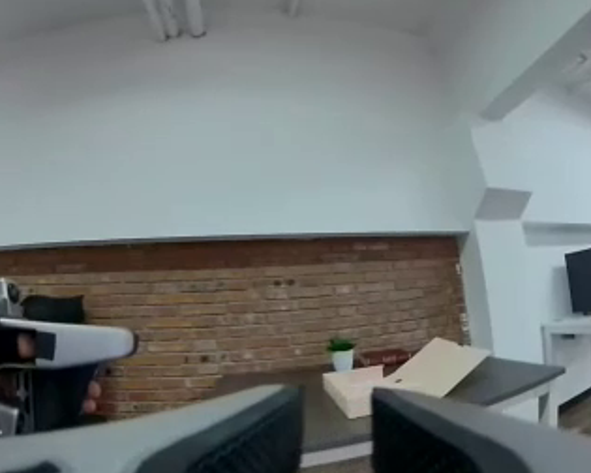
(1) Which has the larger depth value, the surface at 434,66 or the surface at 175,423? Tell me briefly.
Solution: The surface at 434,66 sits farther back.
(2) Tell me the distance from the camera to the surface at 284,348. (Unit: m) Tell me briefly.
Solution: Approximately 1.37 meters.
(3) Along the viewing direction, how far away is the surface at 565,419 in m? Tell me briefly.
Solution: Roughly 1.26 meters.
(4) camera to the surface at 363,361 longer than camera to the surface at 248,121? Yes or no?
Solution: no
